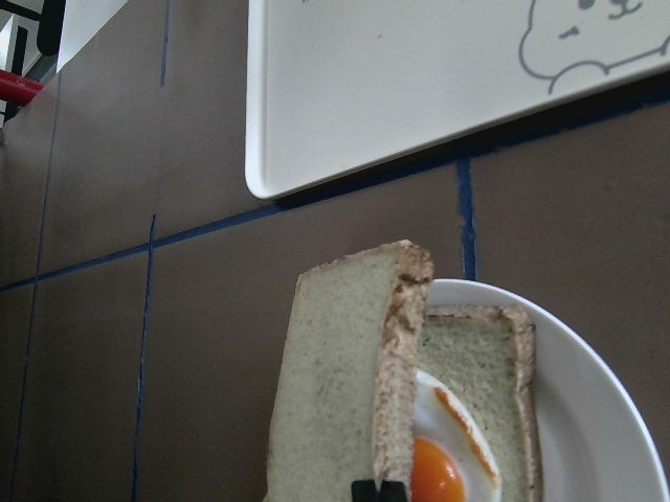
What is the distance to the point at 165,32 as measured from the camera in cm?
63.7

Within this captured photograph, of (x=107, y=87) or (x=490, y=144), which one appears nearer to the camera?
(x=490, y=144)

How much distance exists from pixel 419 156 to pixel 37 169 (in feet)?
2.905

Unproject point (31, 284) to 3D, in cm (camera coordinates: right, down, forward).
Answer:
(-53.4, 6.3, 84.8)

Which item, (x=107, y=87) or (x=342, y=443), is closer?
(x=342, y=443)

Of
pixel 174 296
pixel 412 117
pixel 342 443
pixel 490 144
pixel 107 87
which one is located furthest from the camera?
pixel 107 87

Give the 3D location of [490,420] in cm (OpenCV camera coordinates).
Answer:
(7.4, 8.3, 23.4)

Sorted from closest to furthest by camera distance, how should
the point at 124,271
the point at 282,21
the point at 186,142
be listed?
the point at 282,21 → the point at 186,142 → the point at 124,271

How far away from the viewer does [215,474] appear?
427 mm

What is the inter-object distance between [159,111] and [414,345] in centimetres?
55.7

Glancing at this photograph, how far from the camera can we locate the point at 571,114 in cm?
26.8

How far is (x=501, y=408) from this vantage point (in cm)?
23.0

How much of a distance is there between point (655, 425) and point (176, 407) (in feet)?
1.349

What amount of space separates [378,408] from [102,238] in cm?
62.5

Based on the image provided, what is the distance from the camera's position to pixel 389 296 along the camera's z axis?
16.2cm

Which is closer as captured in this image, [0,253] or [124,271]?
[124,271]

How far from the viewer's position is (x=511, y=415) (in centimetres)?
22.7

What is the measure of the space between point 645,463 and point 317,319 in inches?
5.69

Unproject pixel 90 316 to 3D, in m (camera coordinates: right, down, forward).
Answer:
(-0.335, 0.091, 0.660)

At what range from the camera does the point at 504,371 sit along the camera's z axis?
22.8 cm

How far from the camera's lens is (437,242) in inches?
12.30

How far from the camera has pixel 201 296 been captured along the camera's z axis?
1.589ft

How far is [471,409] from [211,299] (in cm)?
30.1
